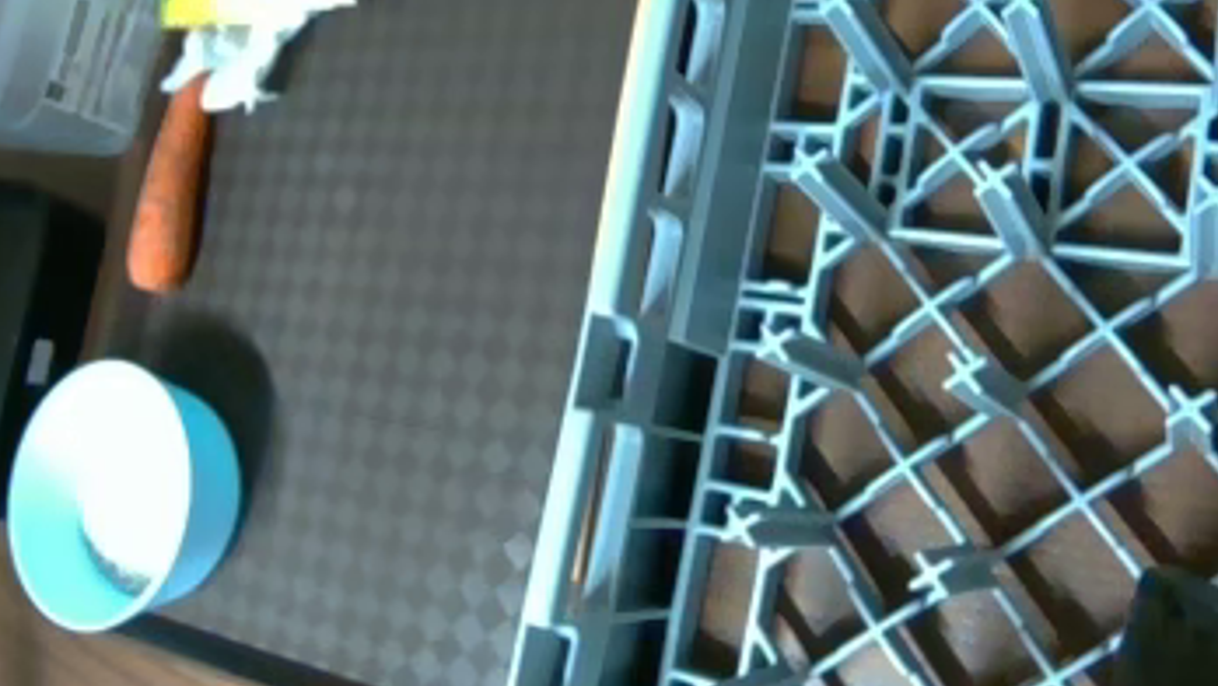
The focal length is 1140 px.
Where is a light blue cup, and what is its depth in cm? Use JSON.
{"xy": [127, 470], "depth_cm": 55.8}
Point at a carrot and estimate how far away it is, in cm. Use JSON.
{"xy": [159, 246], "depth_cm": 56.8}
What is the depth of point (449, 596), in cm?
46.5
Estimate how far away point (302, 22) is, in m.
0.57
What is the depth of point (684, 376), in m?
0.40
